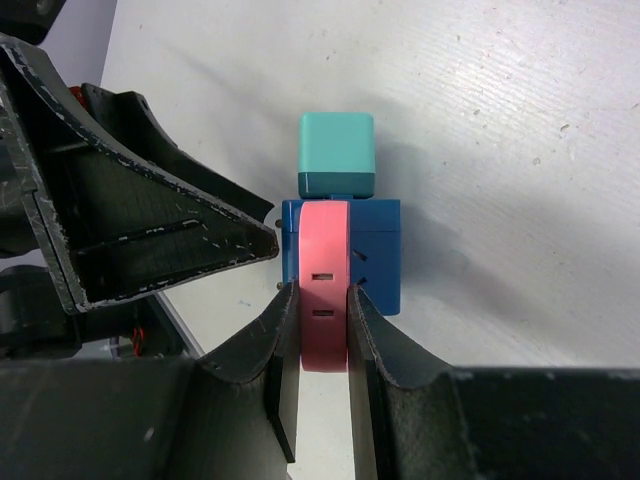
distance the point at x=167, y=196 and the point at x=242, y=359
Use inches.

About 4.2 inches, straight-line.

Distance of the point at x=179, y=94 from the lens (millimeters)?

The point at x=179, y=94 sits about 401 millimeters away.

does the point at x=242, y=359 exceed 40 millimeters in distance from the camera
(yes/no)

yes

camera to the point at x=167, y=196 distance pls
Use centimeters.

The point at x=167, y=196 sits about 16.2 centimeters away.

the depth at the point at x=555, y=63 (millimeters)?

185 millimeters.

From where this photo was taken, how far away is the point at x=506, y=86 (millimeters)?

200 millimeters.

